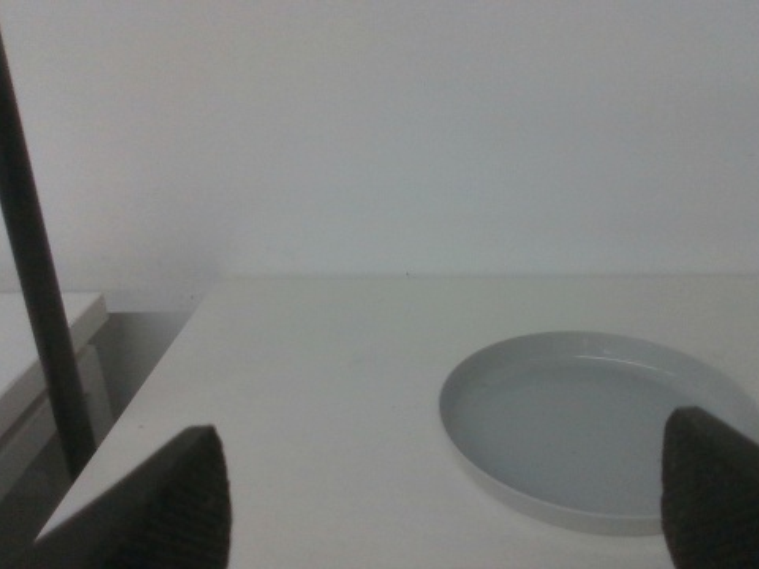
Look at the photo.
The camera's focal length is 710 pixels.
Input: Depth reading at the dark upright pole at (x=18, y=237)? Answer in cm.
Output: 38.9
Input: Which side of the fingers is the dark upright pole at (x=18, y=237) on, and how far over? Answer in cm. Count right as positive.
Output: -22.6
Input: Robot, how far forward along the tool axis is the grey-blue bowl at (x=595, y=427) from your fingertips? Answer in cm.
Output: 25.9
